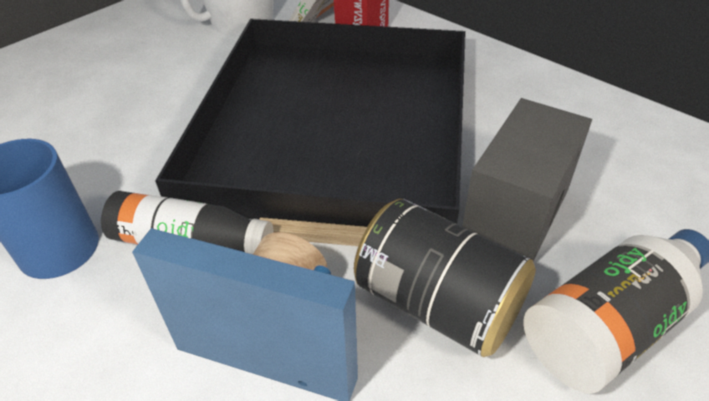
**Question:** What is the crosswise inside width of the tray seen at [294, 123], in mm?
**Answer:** Around 251 mm.

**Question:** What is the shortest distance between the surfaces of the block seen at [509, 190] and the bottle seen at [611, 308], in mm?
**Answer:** Around 38 mm.

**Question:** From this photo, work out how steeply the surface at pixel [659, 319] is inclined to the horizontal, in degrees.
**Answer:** Around 56°.

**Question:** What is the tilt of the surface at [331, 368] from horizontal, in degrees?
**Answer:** Around 90°.

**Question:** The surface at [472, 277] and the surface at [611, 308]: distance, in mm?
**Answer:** Around 87 mm.

